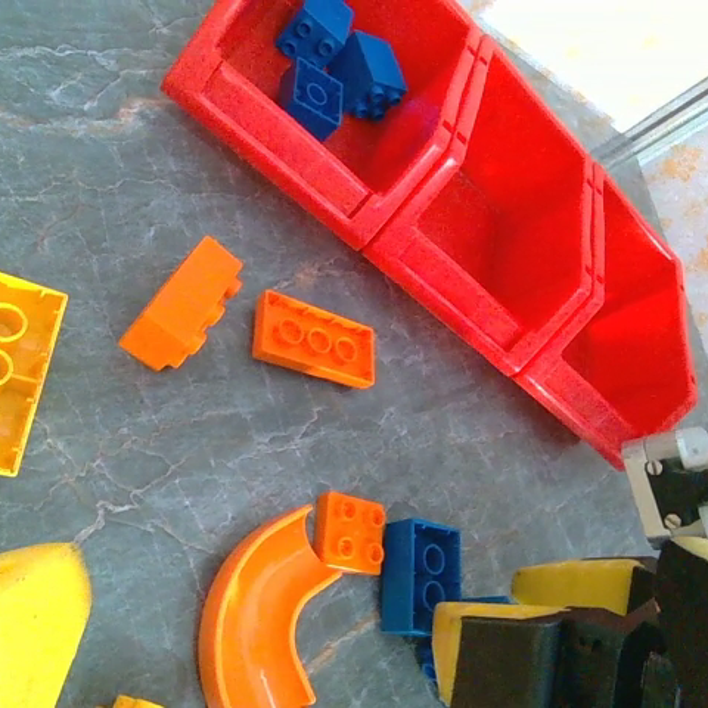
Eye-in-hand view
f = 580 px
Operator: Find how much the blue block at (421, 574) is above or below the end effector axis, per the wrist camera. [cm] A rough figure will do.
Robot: 13 cm down.
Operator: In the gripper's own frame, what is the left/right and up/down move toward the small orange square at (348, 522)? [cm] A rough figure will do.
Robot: 1 cm left and 11 cm down.
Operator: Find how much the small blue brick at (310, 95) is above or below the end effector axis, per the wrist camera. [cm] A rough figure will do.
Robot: 6 cm up.
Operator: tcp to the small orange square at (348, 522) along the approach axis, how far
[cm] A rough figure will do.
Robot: 13 cm.
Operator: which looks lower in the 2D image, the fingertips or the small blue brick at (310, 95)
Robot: The fingertips.
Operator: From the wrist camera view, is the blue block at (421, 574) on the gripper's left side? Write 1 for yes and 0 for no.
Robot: 0
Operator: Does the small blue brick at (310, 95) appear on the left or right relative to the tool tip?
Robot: Left.
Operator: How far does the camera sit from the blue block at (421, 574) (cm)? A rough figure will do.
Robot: 26 cm.
